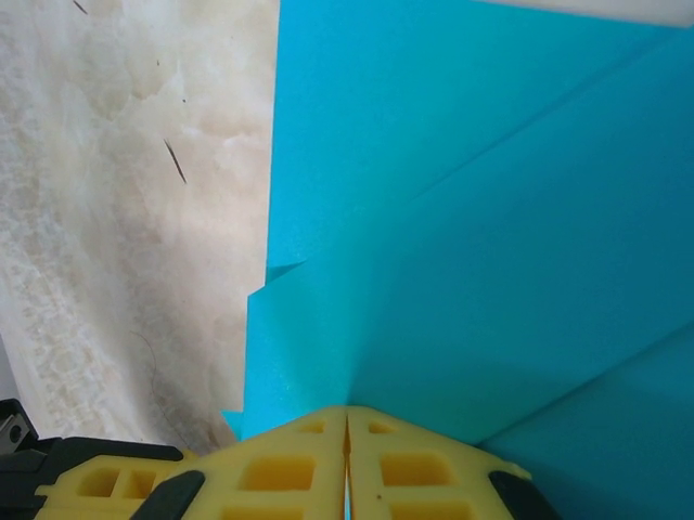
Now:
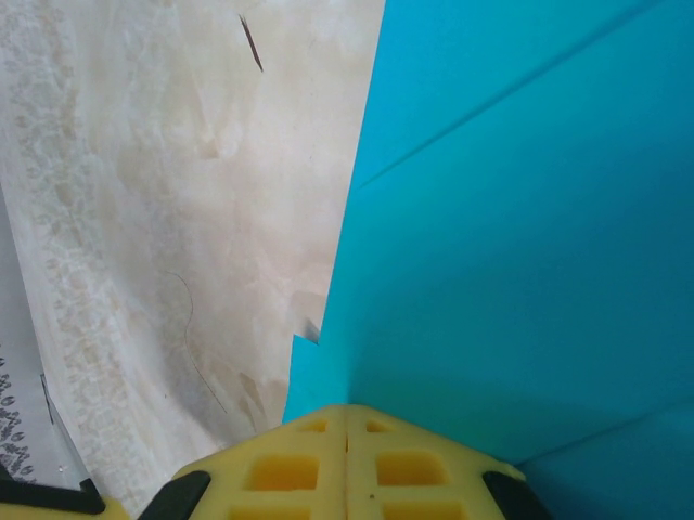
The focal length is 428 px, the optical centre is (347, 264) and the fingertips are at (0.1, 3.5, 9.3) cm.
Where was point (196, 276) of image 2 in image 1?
[155, 337]
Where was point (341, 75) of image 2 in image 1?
[239, 196]
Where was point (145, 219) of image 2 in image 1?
[108, 285]
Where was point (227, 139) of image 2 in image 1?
[166, 230]
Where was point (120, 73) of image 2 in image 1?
[76, 164]
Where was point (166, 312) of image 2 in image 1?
[133, 364]
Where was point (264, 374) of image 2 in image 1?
[216, 418]
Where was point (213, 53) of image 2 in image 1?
[148, 163]
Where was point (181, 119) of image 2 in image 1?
[129, 209]
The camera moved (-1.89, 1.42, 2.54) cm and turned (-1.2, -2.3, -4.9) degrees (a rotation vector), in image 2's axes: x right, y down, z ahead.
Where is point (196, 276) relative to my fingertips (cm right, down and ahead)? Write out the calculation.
In image 1: (155, 337)
Lens distortion: small
With the camera's turn undone = (155, 337) rotated by (1.2, 2.3, 4.9) degrees = (171, 311)
Parallax in y = 311 - 276 = 35 px
Pixels from centre = 311 - 264 = 47 px
Depth = (focal length · move down - pixels from centre · move ahead) / parallax = (428 · 1.42 - 47 · 2.54) / 35 = (607.76 - 119.38) / 35 = 488.38 / 35 = 14.0 cm
Right of the camera = (x - centre x) · depth / focal length = (196 - 347) · 14.0 / 428 = -4.9 cm
Down from the camera = (y - centre y) · depth / focal length = (276 - 264) · 14.0 / 428 = 0.4 cm
Offset = (right, down, depth) - fingertips = (-4.9, 0.4, 14.0) - (0.1, 3.5, 9.3) = (-5.0, -3.1, 4.7) cm
Between the fingers? no
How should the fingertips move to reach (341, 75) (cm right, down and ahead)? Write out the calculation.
In image 1: (239, 196)
Lens distortion: small
With the camera's turn undone = (239, 196) rotated by (1.2, 2.3, 4.9) degrees = (263, 179)
Parallax in y = 179 - 75 = 104 px
Pixels from centre = 179 - 264 = -85 px
Depth = (focal length · move down - pixels from centre · move ahead) / parallax = (428 · 1.42 - (-85) · 2.54) / 104 = (607.76 - (-215.9)) / 104 = 823.66 / 104 = 7.9 cm
Right of the camera = (x - centre x) · depth / focal length = (341 - 347) · 7.9 / 428 = -0.1 cm
Down from the camera = (y - centre y) · depth / focal length = (75 - 264) · 7.9 / 428 = -3.5 cm
Offset = (right, down, depth) - fingertips = (-0.1, -3.5, 7.9) - (0.1, 3.5, 9.3) = (-0.2, -7.0, -1.4) cm
Between the fingers? no
